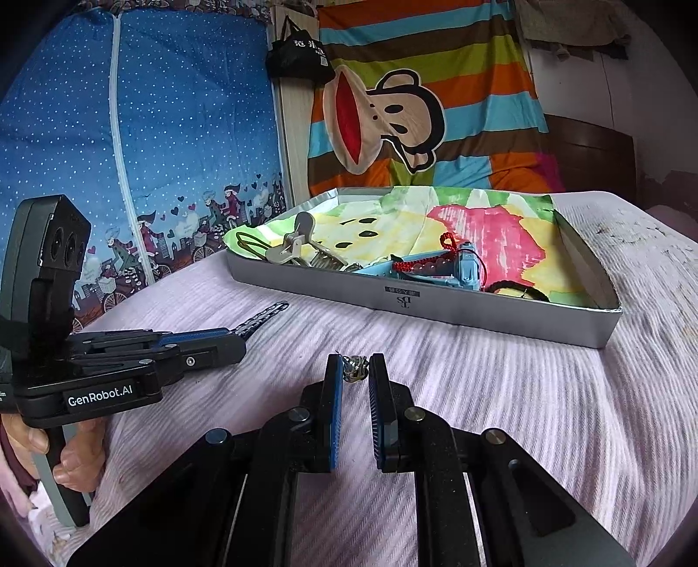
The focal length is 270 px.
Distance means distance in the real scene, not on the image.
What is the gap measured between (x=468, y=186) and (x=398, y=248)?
3.205 feet

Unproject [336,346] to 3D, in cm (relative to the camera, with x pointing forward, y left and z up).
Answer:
(16.3, 0.9, -3.2)

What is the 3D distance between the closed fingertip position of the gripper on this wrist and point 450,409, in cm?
5.3

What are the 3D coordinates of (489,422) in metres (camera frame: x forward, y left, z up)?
(0.102, -0.065, -0.060)

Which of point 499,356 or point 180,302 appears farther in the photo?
point 180,302

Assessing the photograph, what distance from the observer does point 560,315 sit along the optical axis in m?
0.127

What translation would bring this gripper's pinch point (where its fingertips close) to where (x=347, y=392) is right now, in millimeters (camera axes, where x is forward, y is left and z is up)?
(4, 3, -15)

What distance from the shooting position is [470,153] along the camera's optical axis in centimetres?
106.8

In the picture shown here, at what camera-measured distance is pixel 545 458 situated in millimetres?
76

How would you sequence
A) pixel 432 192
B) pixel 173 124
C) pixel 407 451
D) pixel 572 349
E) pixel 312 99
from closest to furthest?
pixel 407 451 → pixel 572 349 → pixel 432 192 → pixel 173 124 → pixel 312 99

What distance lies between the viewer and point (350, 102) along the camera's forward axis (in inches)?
46.16

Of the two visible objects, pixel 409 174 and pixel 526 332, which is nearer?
pixel 526 332

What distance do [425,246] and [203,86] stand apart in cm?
100.4

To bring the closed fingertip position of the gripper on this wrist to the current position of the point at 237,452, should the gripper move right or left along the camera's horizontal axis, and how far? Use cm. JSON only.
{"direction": "left", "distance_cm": 3.4}

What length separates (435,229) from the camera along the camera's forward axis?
31.2cm

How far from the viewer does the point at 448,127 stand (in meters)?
1.128

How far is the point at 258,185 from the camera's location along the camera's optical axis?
99.7cm

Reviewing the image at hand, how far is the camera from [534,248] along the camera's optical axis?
0.246m

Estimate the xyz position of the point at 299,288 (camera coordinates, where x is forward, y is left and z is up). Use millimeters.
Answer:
(214, 42, 5)

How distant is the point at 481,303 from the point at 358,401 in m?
0.092

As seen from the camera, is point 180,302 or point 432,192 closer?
point 180,302

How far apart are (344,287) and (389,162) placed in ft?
3.806

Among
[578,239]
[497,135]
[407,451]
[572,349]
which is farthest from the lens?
[497,135]

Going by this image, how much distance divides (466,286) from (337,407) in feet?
0.368

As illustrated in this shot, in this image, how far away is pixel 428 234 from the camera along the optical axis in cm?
30.2

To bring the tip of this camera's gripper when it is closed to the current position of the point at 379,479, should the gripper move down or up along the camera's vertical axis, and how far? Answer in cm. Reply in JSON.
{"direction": "down", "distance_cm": 4.4}

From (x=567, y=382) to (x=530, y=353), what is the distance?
3.1cm
